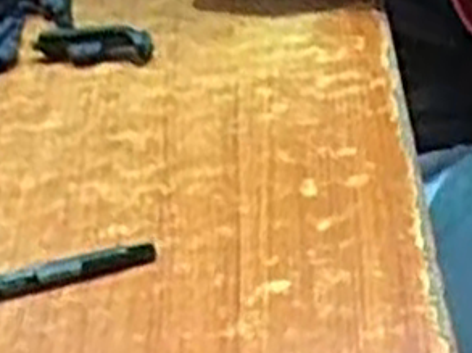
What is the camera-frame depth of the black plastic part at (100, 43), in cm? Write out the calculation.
Edge pixels: (33, 47), (153, 45)
Real span parallel to the image plane ≈ 7.0 cm
Apparent span = √((153 - 33)² + (47 - 45)²) = 120 px
Focal length ≈ 1180 px
Depth = focal length · real span / apparent span = 1180 · 7.0 / 120 = 68.8 cm
